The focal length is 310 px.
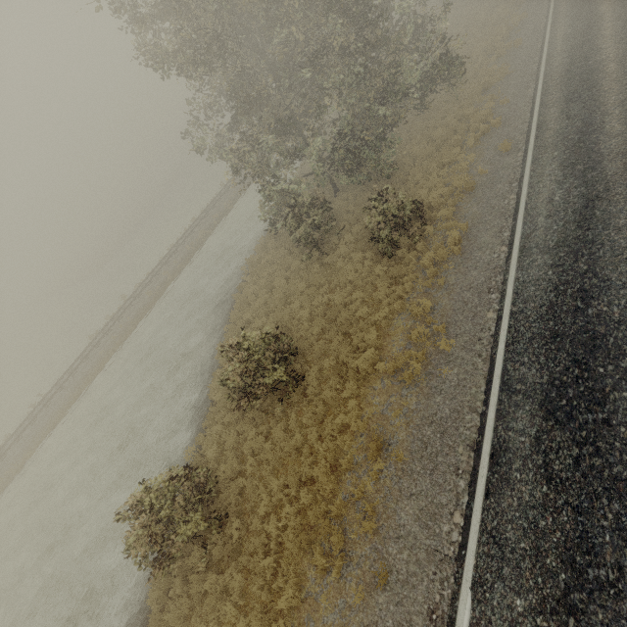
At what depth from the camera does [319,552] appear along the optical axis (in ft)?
27.5

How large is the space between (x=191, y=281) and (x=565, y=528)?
27.2 meters

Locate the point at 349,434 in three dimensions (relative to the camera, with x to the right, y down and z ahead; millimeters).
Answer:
(1155, 3908, 10125)

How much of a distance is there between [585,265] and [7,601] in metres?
27.7

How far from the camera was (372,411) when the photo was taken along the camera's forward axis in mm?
10133

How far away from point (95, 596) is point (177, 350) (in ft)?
40.1

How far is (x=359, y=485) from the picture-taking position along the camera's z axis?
29.6 feet

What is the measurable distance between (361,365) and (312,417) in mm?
2525

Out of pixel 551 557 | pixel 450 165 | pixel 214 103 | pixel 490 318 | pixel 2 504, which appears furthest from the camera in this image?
pixel 2 504

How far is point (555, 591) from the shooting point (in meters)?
5.76

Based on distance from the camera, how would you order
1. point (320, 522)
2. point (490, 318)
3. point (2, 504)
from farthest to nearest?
point (2, 504), point (490, 318), point (320, 522)

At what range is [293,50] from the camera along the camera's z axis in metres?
15.2

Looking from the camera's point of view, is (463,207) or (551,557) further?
(463,207)

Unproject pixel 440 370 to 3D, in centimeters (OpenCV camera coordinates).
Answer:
(397, 179, 981)

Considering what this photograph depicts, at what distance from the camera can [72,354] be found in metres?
33.2

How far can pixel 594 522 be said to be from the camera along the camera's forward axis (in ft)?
19.7

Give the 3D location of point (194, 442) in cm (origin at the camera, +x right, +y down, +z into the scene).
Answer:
(-543, 588, 1430)

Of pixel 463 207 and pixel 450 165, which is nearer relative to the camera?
pixel 463 207

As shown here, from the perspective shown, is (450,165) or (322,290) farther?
(450,165)

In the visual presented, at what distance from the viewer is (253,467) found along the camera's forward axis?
1116cm

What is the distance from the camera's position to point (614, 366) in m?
7.29

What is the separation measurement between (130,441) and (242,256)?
14397mm
